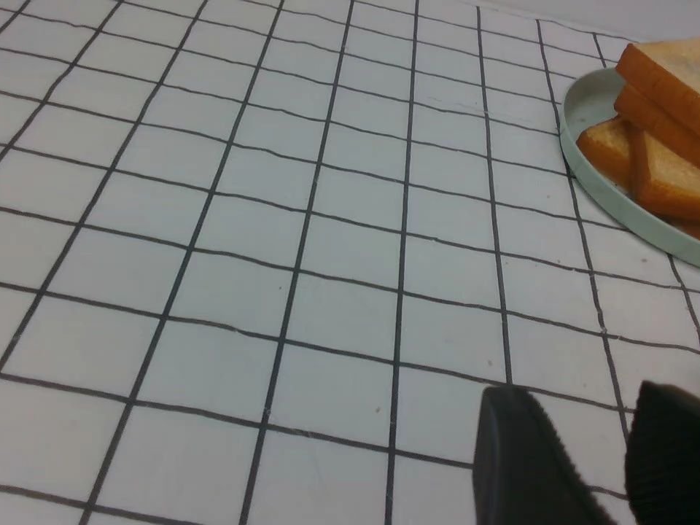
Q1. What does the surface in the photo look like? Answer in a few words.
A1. White with a dark grid pattern

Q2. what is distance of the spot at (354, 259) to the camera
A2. 11.7 inches.

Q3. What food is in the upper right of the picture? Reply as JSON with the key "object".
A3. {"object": "slices of bread"}

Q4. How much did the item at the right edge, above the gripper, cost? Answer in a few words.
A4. Can't tell from the photo

